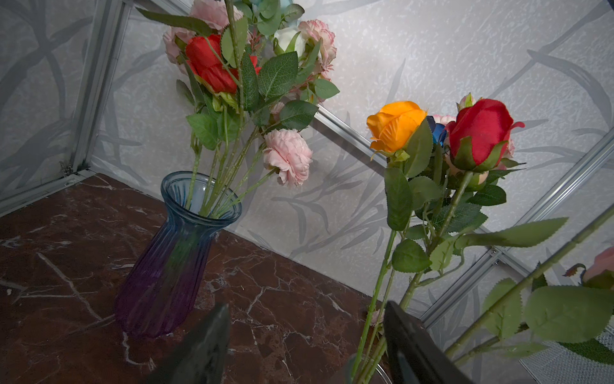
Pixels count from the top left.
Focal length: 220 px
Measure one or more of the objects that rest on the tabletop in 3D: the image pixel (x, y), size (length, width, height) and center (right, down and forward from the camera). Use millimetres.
1. clear glass vase: [159, 292], [100, 74, 217], [-197, 96, 301] mm

